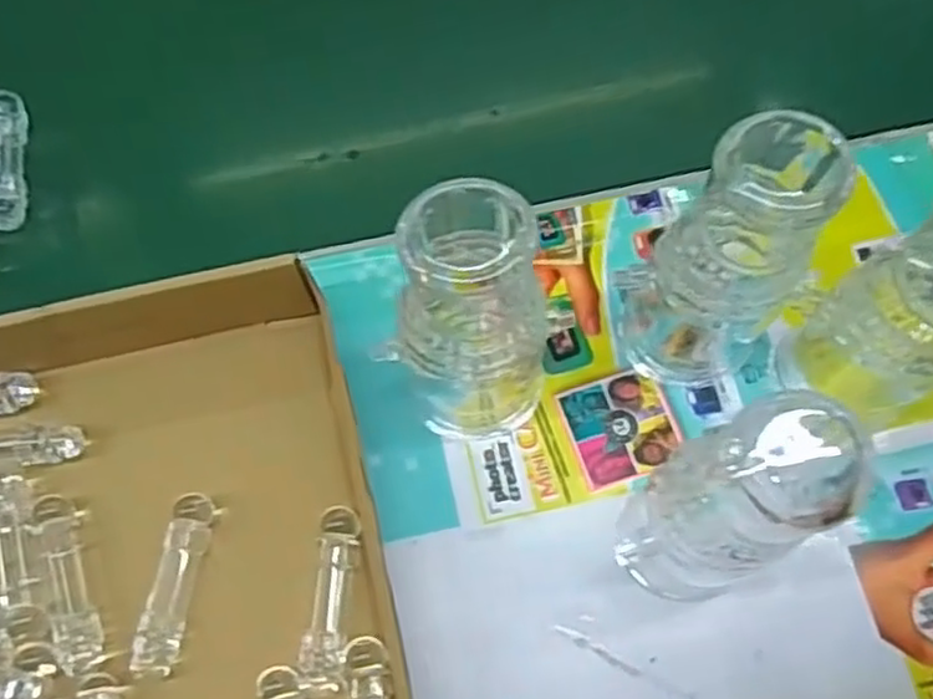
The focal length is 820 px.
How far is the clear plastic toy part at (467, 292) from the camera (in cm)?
39.6
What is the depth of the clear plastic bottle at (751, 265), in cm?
40.3
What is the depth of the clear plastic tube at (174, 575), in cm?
43.3
